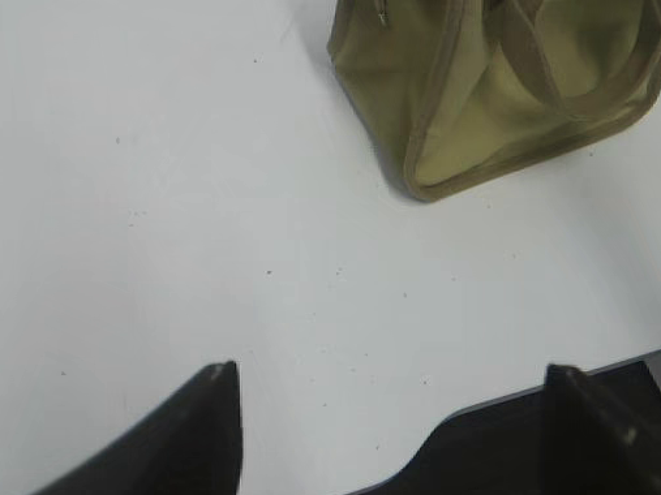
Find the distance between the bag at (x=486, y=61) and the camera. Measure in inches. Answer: 14.8 inches
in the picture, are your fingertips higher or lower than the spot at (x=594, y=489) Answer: higher
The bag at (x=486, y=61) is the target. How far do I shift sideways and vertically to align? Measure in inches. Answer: right: 2.3 inches; up: 1.6 inches
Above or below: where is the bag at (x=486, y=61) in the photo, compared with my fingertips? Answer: above
